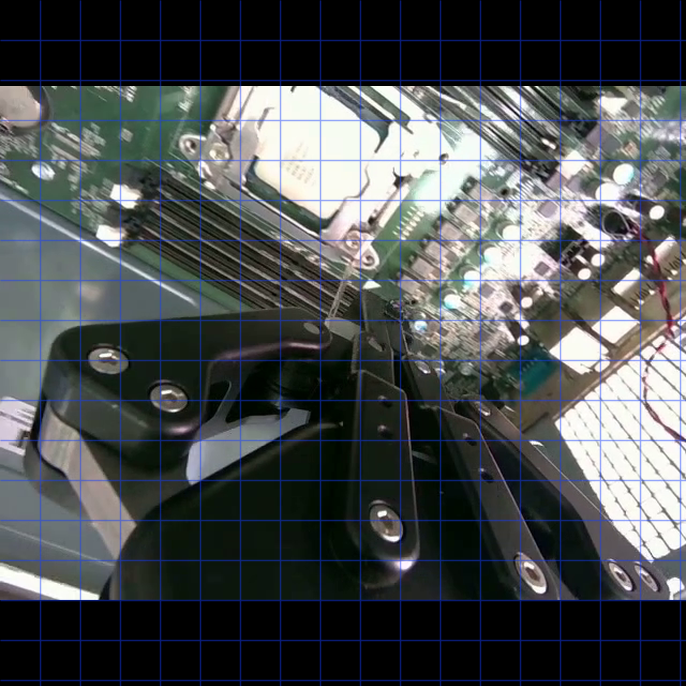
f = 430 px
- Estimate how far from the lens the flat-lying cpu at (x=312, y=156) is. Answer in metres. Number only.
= 0.176
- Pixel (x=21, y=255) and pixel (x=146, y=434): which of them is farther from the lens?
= pixel (x=21, y=255)
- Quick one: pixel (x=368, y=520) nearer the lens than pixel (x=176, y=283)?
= yes
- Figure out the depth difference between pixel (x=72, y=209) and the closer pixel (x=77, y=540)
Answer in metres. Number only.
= 0.091
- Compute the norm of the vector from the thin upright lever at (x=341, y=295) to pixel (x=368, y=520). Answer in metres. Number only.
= 0.161
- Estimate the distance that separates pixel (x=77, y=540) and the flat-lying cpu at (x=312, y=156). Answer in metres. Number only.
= 0.155
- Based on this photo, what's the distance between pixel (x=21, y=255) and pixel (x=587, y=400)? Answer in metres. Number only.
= 0.256
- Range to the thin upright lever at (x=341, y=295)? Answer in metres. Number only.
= 0.215
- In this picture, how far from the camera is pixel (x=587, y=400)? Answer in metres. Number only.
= 0.198
